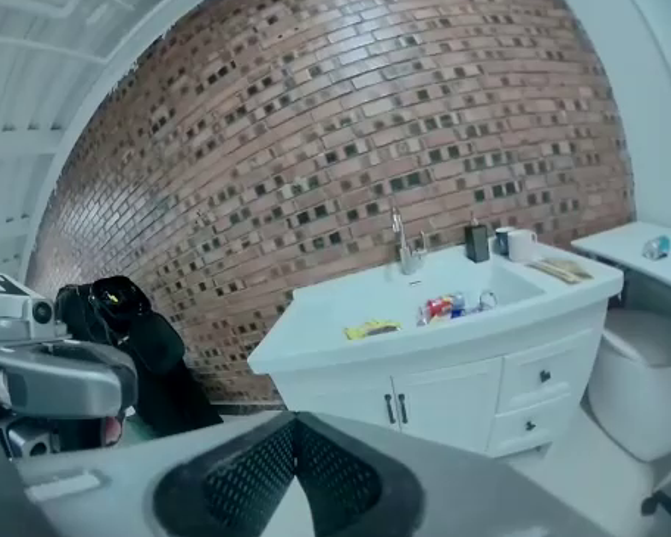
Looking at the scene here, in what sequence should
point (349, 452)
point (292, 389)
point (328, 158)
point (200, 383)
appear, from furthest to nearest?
point (200, 383) → point (328, 158) → point (292, 389) → point (349, 452)

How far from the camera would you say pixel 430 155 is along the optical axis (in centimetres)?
80.1

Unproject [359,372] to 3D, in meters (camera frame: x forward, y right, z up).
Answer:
(0.540, 0.069, -0.267)

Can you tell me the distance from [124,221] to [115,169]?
34.0 centimetres

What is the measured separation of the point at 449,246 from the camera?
878mm

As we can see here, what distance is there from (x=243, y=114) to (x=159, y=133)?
0.512 meters

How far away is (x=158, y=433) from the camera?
0.761 m

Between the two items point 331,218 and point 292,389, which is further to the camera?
point 331,218

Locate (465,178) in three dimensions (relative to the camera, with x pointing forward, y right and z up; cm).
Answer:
(80.4, 50.2, 34.9)

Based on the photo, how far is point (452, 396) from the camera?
52.0 cm

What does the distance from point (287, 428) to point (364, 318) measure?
0.739m

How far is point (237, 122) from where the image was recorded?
32.83 inches

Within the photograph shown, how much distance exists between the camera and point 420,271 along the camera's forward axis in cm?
84.5

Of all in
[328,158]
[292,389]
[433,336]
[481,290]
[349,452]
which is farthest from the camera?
[328,158]

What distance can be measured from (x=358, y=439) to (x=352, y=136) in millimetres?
939

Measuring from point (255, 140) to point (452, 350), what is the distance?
1.018 meters

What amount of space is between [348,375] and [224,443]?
21.23 inches

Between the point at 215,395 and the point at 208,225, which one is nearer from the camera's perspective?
the point at 208,225

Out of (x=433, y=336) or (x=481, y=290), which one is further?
(x=481, y=290)

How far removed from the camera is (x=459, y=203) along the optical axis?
32.75 inches

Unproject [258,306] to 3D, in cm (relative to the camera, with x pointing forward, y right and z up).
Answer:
(106.3, -38.9, -19.0)

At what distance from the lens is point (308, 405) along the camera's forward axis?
1.969 feet

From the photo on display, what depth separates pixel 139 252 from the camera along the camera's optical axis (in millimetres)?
1076
